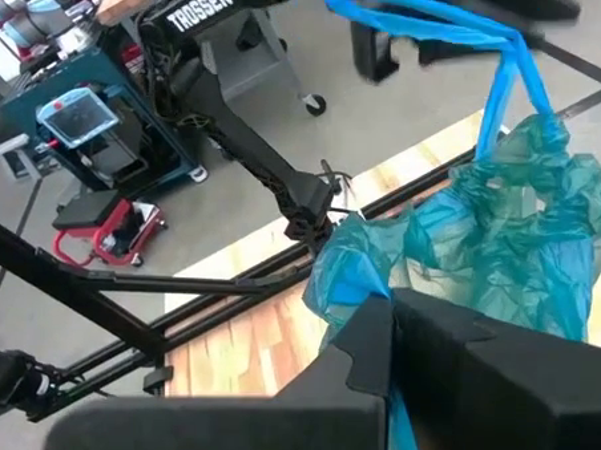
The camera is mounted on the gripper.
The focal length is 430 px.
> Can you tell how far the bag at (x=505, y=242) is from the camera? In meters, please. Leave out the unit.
0.129
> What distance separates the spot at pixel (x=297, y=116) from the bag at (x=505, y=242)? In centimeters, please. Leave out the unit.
270.8
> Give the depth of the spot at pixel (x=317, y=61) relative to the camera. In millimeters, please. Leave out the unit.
3146
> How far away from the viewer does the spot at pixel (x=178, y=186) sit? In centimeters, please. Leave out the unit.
278.0
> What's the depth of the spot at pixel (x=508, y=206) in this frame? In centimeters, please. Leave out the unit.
13.3
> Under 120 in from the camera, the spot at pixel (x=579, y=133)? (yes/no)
yes
